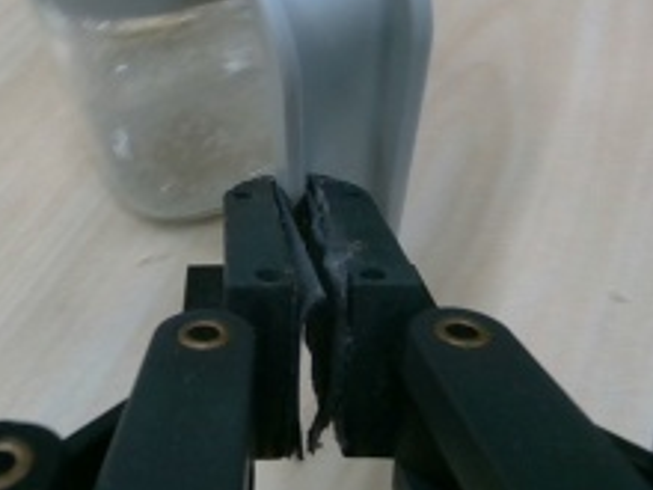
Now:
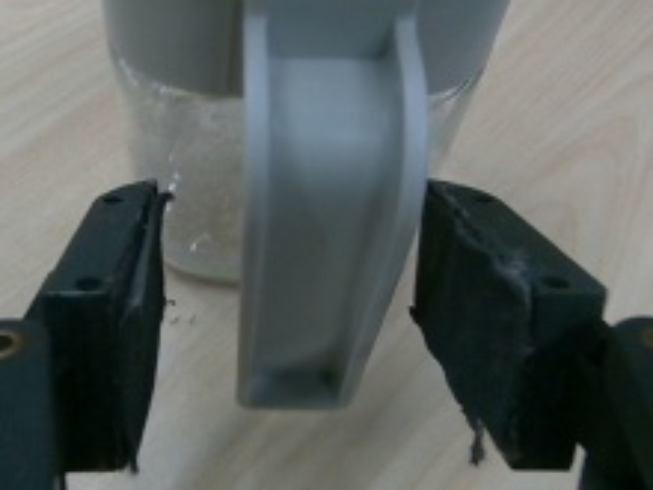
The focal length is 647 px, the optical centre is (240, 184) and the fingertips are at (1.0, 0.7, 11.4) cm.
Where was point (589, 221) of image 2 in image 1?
[514, 73]
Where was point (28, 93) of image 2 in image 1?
out of view
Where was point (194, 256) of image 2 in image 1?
[164, 198]
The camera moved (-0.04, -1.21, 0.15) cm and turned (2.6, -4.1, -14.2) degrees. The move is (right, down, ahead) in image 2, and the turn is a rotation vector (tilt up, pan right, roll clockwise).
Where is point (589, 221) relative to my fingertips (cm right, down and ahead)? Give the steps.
Match in image 1: (514, 73)
Lens distortion: small
Without the rotation = (514, 73) rotated by (-2.6, 4.1, 14.2) degrees = (585, 178)
Shift in y = 178 − 221 = -43 px
Pixels from centre = 178 − 184 = -6 px
Depth = (focal length × move down − pixels from centre × move ahead) / shift = (647 × (-1.21) − (-6) × 0.15) / (-43) = (-782.87 − (-0.9)) / (-43) = -781.97 / (-43) = 18.2 cm
Right of the camera = (x − centre x) × depth / focal length = (589 − 240) × 18.2 / 647 = 9.8 cm
Down from the camera = (y − centre y) × depth / focal length = (221 − 184) × 18.2 / 647 = 1.0 cm
Offset = (right, down, depth) − fingertips = (9.8, 1.0, 18.2) − (1.0, 0.7, 11.4) = (8.8, 0.3, 6.8) cm
Is that point where the fingertips would close? no
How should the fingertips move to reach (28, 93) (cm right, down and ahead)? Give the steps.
Match in image 1: out of view, so can't triangulate
Depth ≈ 20.1 cm
Right of the camera = (x − centre x) × depth / focal length = (28 − 240) × 20.1 / 647 = -6.6 cm
Down from the camera = (y − centre y) × depth / focal length = (93 − 184) × 20.1 / 647 = -2.8 cm
Offset = (right, down, depth) − fingertips = (-6.6, -2.8, 20.1) − (1.0, 0.7, 11.4) = (-7.6, -3.5, 8.7) cm
Is that point where the fingertips would close? no
